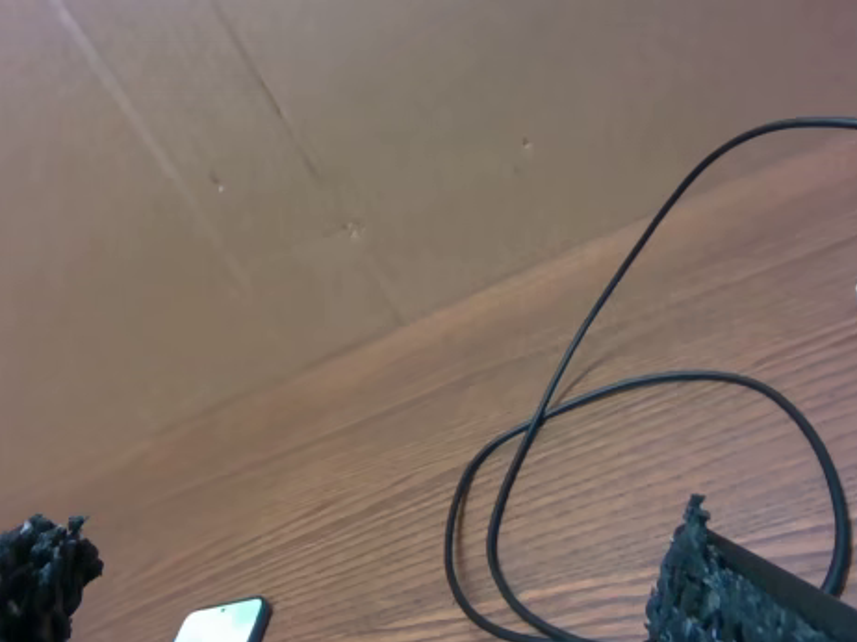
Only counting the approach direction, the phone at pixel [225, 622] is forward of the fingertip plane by 8 inches.
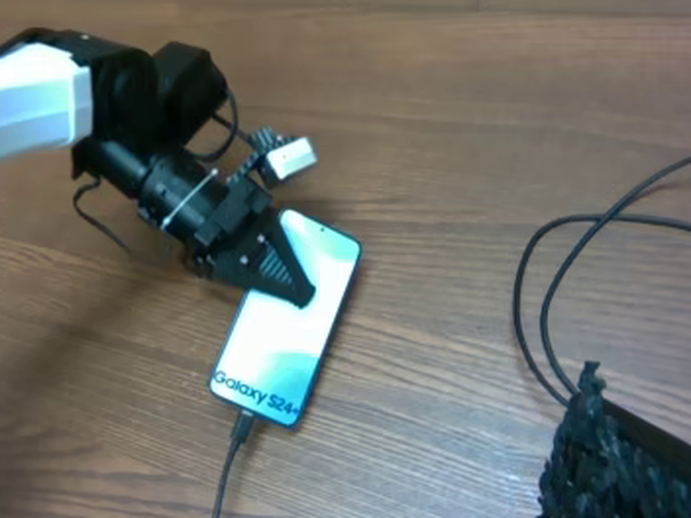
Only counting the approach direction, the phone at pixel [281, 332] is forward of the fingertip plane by 13 inches.
